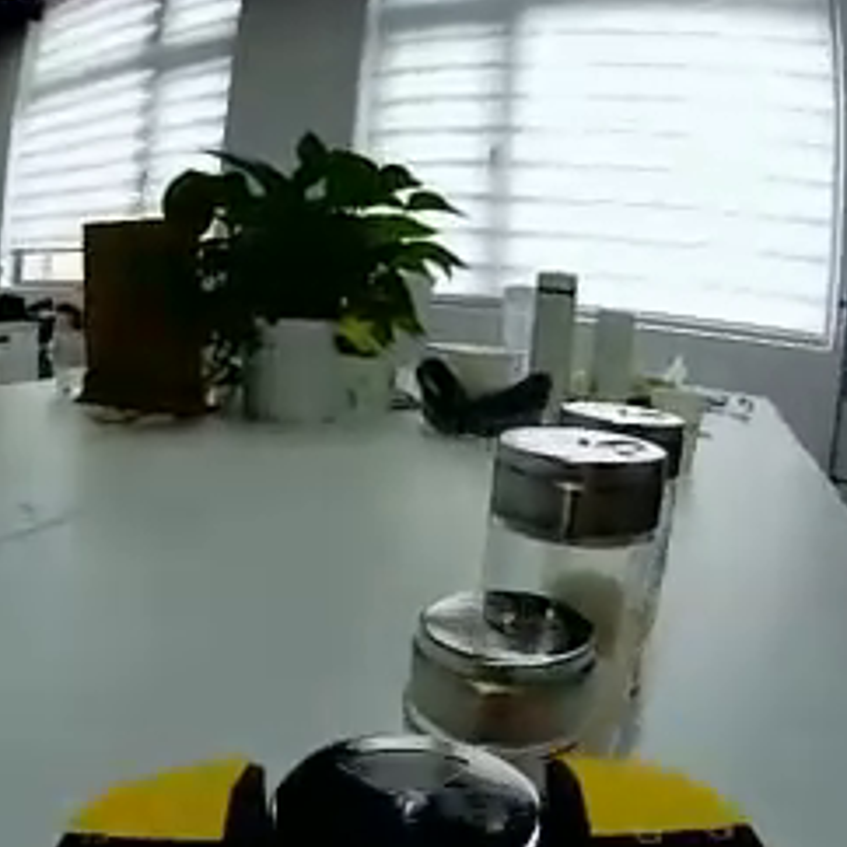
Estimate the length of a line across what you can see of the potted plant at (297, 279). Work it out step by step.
True size ≈ 30.5 cm
Edges: (200, 309), (435, 238)
Size in the image = √((435 − 200)² + (309 − 238)²) = 245 px
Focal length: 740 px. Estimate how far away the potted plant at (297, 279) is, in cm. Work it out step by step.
Depth = focal length × true size / size in the image = 740 × 30.5 / 245 = 92.1 cm
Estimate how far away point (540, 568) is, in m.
0.207
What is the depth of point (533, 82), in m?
2.298
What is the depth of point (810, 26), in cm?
185.8
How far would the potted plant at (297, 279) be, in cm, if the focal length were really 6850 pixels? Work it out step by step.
Depth = focal length × true size / size in the image = 6850 × 30.5 / 245 = 852.8 cm
